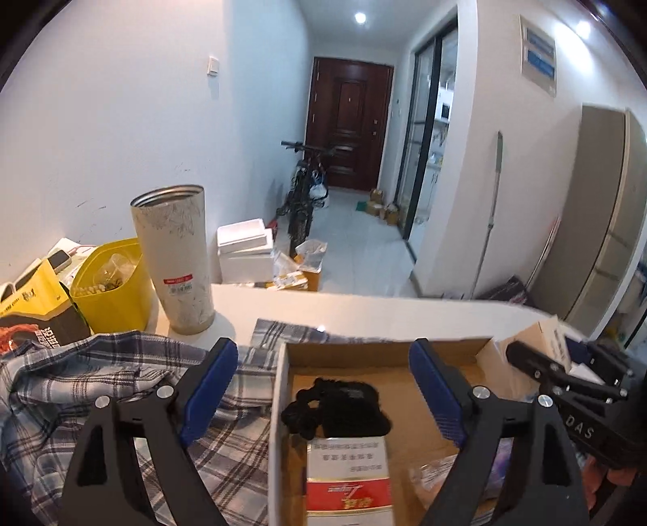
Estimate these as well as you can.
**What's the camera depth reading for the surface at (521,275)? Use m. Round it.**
1.4

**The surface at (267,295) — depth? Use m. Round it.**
0.4

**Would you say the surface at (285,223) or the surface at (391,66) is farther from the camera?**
surface at (391,66)

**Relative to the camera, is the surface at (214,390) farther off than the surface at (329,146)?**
No.

